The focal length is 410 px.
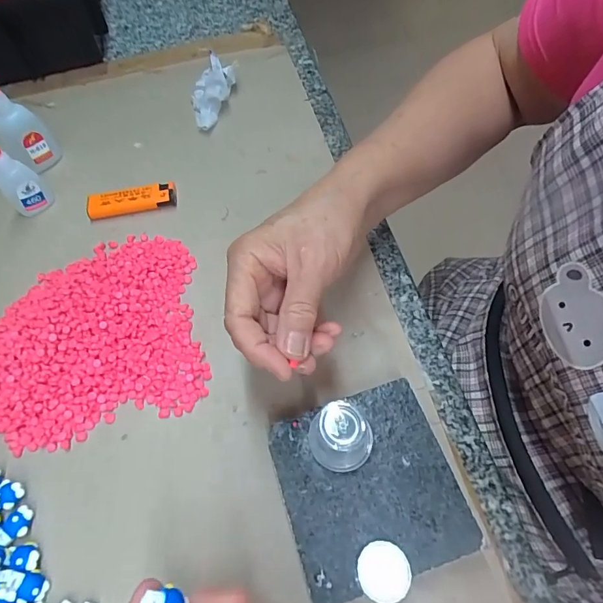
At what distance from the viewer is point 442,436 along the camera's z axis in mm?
276

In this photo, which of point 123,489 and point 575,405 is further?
point 123,489

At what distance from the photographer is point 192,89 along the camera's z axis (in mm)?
444

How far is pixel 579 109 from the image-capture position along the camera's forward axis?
218mm

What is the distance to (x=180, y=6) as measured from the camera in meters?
0.585

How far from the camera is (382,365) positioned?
30.0 cm

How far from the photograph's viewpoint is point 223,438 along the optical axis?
0.280 metres

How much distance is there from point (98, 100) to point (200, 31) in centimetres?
18.5

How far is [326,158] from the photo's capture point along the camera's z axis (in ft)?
1.366

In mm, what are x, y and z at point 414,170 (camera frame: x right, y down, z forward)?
(81, -94, 295)

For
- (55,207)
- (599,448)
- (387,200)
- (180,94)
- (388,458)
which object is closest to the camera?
(599,448)

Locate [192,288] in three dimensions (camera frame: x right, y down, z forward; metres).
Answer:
(-0.090, -0.011, 0.337)

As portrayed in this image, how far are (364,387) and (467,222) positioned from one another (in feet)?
1.646

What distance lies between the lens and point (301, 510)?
0.242 metres

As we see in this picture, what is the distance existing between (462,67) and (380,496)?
1.054ft

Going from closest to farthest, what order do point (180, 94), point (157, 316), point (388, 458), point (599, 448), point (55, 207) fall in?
1. point (599, 448)
2. point (388, 458)
3. point (157, 316)
4. point (55, 207)
5. point (180, 94)

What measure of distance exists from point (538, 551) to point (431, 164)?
273 millimetres

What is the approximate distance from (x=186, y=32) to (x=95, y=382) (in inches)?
19.44

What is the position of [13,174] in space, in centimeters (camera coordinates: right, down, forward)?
(-25.6, -11.3, 35.3)

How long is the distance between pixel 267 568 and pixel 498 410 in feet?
0.599

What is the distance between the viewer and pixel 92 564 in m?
0.249

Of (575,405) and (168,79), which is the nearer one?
(575,405)
